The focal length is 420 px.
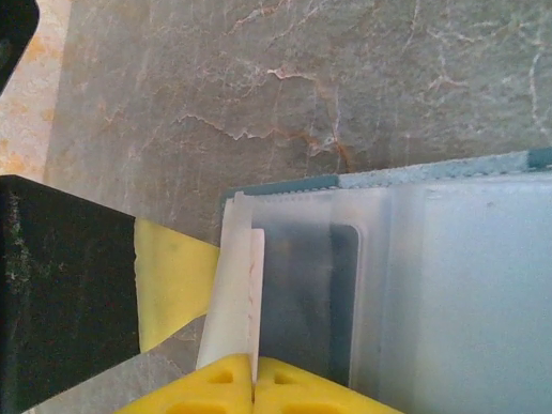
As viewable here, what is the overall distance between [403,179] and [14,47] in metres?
0.123

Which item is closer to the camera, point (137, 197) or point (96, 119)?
point (137, 197)

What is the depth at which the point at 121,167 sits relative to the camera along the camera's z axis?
9.50 inches

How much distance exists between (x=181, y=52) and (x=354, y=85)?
112mm

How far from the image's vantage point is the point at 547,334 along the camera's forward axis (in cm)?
6.4

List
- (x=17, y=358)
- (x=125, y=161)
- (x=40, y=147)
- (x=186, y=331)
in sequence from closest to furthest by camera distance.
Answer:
(x=17, y=358), (x=186, y=331), (x=125, y=161), (x=40, y=147)

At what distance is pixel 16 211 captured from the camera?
95 mm

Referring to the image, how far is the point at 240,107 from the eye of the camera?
149mm

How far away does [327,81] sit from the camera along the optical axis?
0.117m

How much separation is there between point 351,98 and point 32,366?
4.03 inches

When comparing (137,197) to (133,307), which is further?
(137,197)

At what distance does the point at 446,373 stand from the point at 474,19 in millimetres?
69

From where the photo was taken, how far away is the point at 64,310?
98 millimetres

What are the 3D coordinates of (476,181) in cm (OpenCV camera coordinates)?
(3.6, -0.5, 7.7)

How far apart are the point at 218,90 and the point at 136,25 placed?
0.122 meters

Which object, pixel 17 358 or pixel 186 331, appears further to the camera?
pixel 186 331

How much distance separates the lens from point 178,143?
7.32 inches

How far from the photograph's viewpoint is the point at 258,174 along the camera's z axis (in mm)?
137

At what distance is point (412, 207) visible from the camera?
8.5 centimetres

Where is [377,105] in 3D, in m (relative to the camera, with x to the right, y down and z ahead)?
(0.024, -0.024, 0.103)

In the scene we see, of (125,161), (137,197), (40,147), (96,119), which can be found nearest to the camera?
(137,197)

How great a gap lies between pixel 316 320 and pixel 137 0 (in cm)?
23.1

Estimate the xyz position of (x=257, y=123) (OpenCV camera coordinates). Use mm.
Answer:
(-6, -28, 140)
